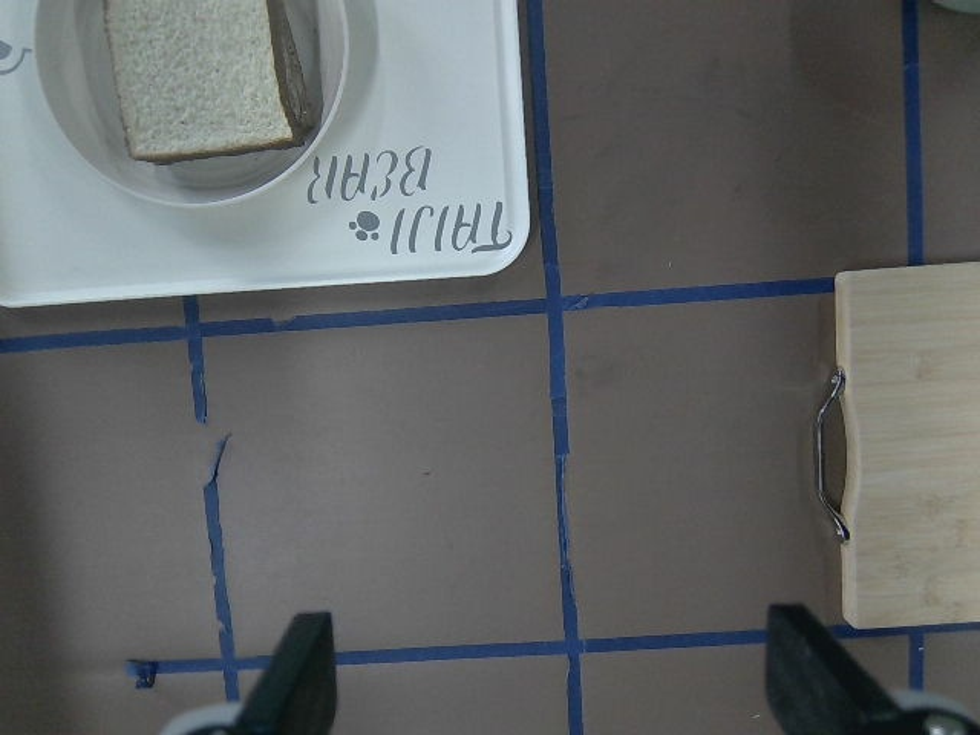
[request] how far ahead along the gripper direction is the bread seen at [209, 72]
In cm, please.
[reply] Still 28.9 cm.
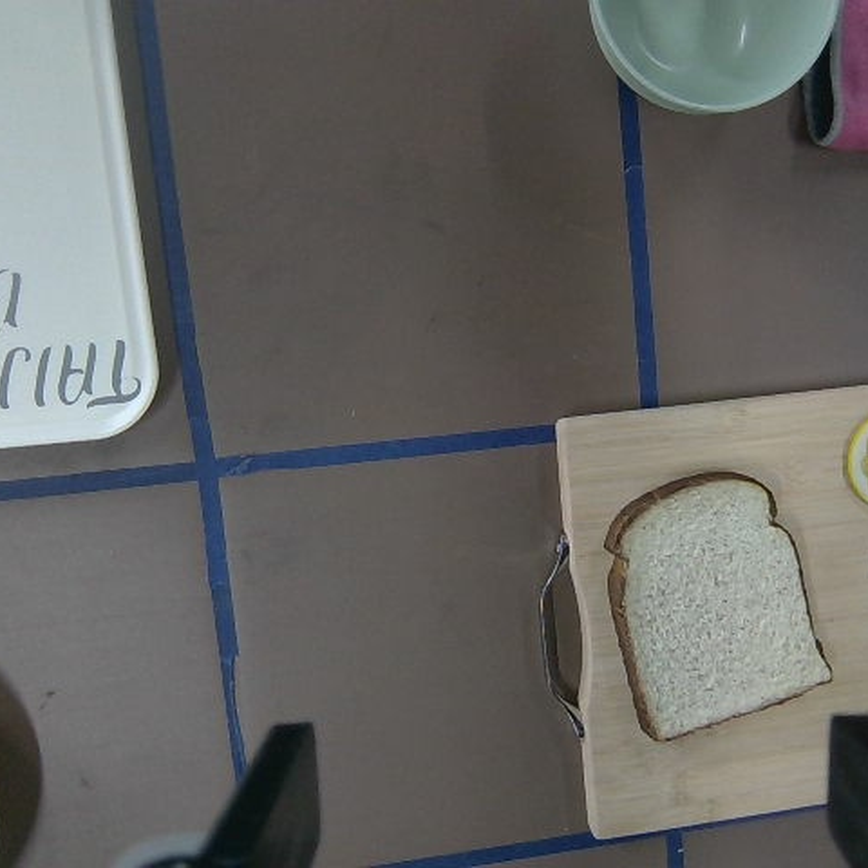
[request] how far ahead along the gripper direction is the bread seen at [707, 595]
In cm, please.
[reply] Still 29.6 cm.
